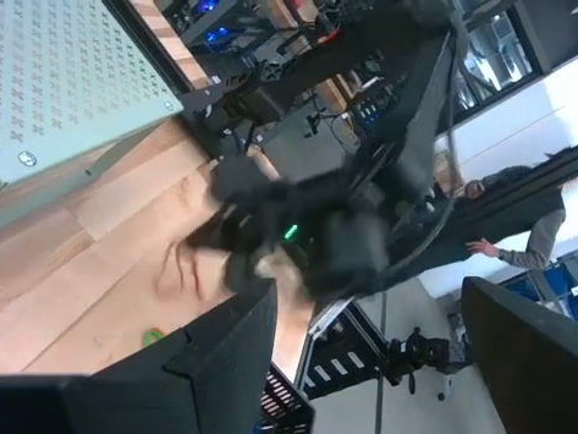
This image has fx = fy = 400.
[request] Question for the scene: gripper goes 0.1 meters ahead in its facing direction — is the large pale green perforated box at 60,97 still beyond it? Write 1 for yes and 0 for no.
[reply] 1
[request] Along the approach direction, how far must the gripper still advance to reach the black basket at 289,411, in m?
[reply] 0.283 meters
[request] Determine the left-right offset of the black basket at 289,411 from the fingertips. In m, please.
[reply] left: 0.073 meters
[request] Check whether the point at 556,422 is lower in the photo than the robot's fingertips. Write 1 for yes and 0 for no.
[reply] 1
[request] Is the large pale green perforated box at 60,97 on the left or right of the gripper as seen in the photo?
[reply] left
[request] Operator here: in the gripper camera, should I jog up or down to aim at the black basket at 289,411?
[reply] down
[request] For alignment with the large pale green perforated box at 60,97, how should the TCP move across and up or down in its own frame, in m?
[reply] left: 0.207 meters and up: 0.045 meters
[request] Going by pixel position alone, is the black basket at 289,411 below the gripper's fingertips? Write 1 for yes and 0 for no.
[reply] 1
